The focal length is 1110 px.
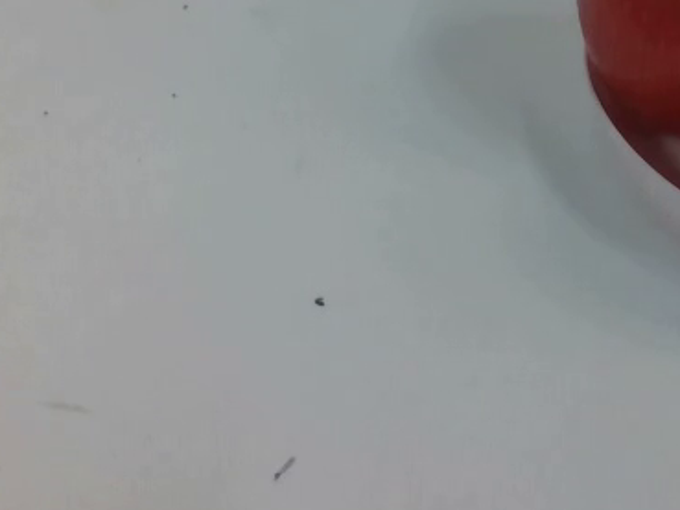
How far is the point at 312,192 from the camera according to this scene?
0.327 m

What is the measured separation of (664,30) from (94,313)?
0.166 metres

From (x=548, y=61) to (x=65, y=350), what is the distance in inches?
7.13

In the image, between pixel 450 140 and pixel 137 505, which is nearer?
pixel 137 505

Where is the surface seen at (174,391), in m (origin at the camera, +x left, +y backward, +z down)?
(0.041, -0.278, 0.033)

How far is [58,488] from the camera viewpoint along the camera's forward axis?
0.260 meters

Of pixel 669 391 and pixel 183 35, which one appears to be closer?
pixel 669 391

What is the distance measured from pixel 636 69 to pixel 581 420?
0.097m

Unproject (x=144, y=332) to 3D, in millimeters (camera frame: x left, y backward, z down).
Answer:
(50, -292, 20)

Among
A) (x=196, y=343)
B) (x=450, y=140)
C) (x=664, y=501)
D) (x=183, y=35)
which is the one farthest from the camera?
(x=183, y=35)

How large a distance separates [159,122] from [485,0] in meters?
0.126

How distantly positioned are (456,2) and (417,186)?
3.97 inches

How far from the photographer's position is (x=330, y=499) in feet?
0.826

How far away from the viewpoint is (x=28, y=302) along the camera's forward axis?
30.3cm

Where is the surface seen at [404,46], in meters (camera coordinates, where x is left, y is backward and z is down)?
(-0.022, -0.377, -0.071)

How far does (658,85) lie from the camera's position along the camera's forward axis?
293 mm

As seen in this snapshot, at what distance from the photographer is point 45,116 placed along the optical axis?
36.3 cm

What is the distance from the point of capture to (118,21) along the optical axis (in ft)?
1.315

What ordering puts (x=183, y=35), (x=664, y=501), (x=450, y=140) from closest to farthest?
(x=664, y=501) < (x=450, y=140) < (x=183, y=35)

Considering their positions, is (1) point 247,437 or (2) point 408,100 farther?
(2) point 408,100

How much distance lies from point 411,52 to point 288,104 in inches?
1.89

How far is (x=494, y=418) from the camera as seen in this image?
0.264m

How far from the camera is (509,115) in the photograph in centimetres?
34.6
